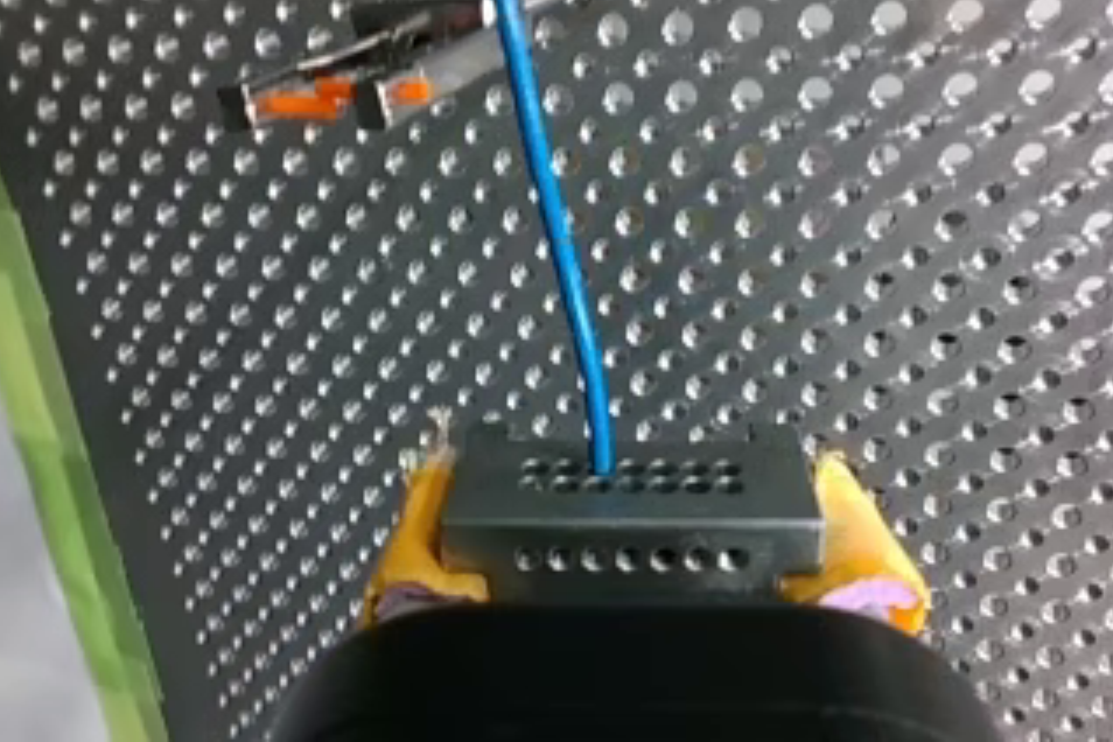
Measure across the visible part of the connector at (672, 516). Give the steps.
Actual size: about 4.0 cm
Endpoints: (442, 513), (820, 518)
Size in pixels = sqrt((820 - 442)^2 + (518 - 513)^2) = 378 px
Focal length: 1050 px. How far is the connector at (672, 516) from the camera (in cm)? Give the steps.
Distance from the camera = focal length * actual size / size in pixels = 1050 * 4.0 / 378 = 11.1 cm
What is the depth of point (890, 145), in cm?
30.9
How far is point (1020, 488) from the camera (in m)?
0.35
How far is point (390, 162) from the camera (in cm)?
36.0
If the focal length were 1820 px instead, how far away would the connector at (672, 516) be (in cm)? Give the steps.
Distance from the camera = focal length * actual size / size in pixels = 1820 * 4.0 / 378 = 19.3 cm
